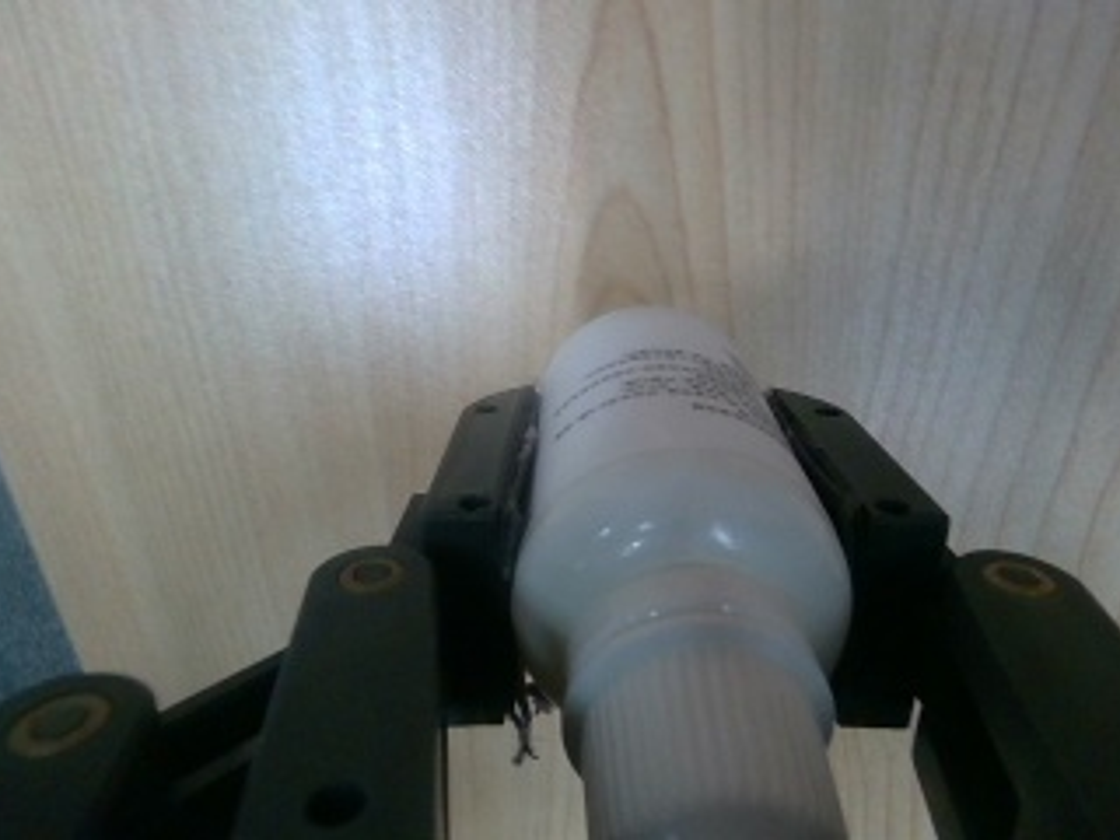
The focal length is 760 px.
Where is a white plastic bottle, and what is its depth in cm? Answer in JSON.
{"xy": [680, 589], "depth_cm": 6.5}
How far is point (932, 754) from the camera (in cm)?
7.2
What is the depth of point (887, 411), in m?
0.14
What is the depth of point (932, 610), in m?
0.07
